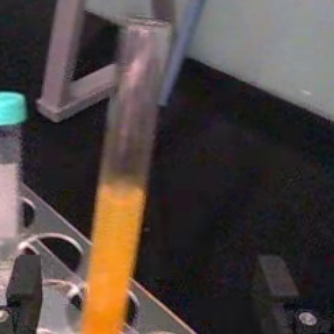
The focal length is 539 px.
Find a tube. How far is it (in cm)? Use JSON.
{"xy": [119, 225], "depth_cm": 21.1}
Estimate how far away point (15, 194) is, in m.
0.26
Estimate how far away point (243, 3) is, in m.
0.48
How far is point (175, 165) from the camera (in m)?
0.41
